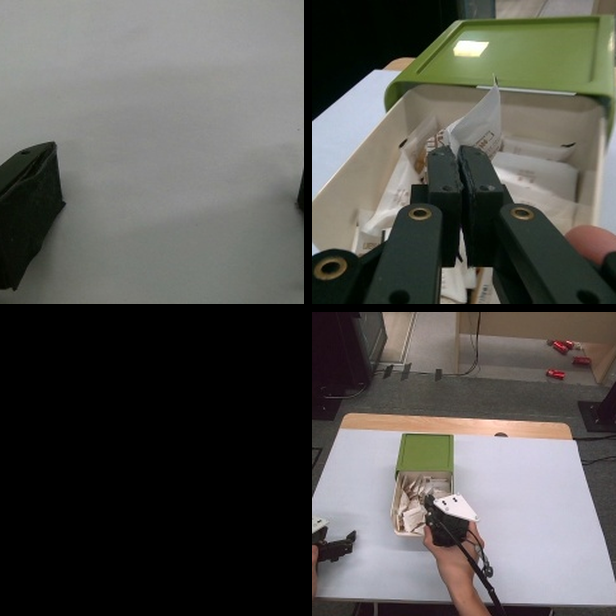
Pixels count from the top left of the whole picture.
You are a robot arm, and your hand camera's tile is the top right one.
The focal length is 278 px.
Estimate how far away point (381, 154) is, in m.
0.192
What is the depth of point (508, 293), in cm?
6.9
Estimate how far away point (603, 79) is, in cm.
15.3
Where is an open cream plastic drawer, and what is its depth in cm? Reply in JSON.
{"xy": [348, 184], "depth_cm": 17.0}
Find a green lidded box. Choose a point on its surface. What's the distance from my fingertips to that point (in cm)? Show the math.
Where the fingertips would meet: pixel (454, 168), depth: about 11.2 cm
Green lidded box: pixel (518, 51), depth: about 20.6 cm
Forward = object depth - fingertip depth = 20.6 - 11.2 = 9.4 cm
Right of the fingertips: about 5.6 cm
Down from the fingertips: about -8.2 cm
Distance = sqrt(forward^2 + right^2 + down^2) = sqrt(9.4^2 + 5.6^2 + (-8.2)^2) = 13.7 cm
